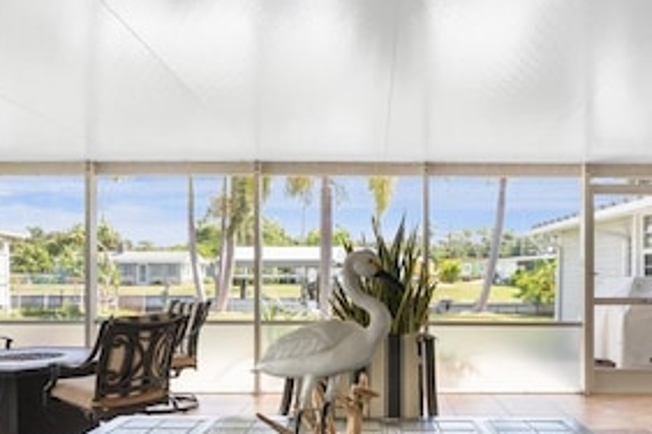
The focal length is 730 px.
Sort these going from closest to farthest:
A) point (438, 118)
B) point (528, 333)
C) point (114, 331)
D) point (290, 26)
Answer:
point (290, 26) → point (114, 331) → point (438, 118) → point (528, 333)

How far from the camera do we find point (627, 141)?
6.78 meters

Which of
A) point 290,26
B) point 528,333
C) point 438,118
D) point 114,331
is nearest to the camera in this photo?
point 290,26

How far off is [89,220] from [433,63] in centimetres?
497

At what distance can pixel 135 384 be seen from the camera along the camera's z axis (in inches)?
199

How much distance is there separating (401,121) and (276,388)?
3274 mm

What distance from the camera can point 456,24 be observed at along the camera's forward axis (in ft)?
12.6

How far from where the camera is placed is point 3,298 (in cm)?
830

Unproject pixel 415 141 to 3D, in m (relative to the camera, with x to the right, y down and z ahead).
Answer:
(0.84, -0.67, 6.89)

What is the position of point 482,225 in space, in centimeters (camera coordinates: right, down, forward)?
(174, 11, 806)

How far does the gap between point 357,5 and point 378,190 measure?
190 inches

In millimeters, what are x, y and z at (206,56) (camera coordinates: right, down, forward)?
(-683, -915, 4498)

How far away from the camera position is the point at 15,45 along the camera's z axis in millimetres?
4391

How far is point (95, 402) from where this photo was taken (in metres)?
4.82

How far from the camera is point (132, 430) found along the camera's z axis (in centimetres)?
226

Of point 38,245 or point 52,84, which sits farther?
point 38,245

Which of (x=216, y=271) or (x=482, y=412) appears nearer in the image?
(x=482, y=412)

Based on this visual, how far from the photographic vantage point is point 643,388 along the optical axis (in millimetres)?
7573

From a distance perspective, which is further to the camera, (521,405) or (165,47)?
(521,405)

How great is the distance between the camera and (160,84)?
16.8 feet

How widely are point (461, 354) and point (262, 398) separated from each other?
90.1 inches

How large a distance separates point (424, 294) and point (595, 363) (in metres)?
5.34

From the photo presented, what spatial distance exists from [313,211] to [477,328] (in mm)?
2242
